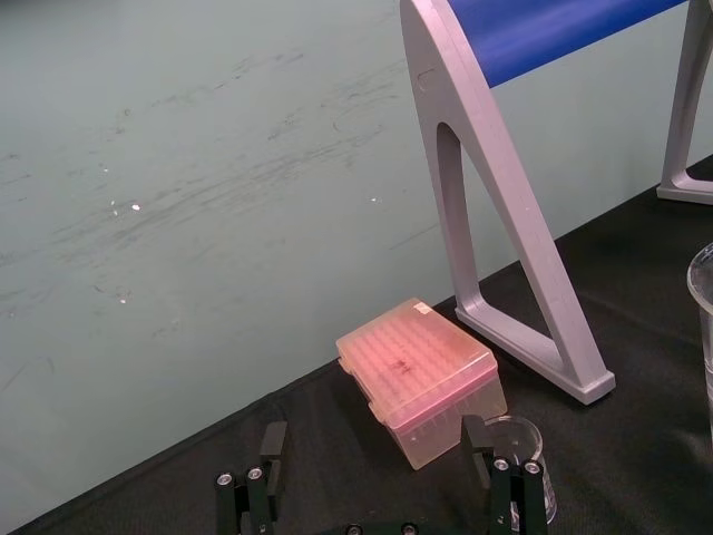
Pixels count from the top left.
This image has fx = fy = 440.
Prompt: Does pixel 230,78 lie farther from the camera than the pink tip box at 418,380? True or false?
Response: True.

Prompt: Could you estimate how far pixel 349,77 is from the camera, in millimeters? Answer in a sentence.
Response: Seen from the camera, pixel 349,77 lies at a depth of 641 mm.

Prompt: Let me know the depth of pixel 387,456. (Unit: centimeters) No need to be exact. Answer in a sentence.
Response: The range from the camera to pixel 387,456 is 30 cm.

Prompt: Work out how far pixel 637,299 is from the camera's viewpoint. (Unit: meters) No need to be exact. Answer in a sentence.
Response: The camera sees pixel 637,299 at a depth of 0.32 m.

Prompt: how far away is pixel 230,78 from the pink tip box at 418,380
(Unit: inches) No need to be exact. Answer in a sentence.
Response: Between the pink tip box at 418,380 and pixel 230,78, the distance is 20 in.

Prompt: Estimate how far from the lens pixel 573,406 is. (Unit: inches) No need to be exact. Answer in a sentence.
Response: Pixel 573,406 is at a depth of 10 in.

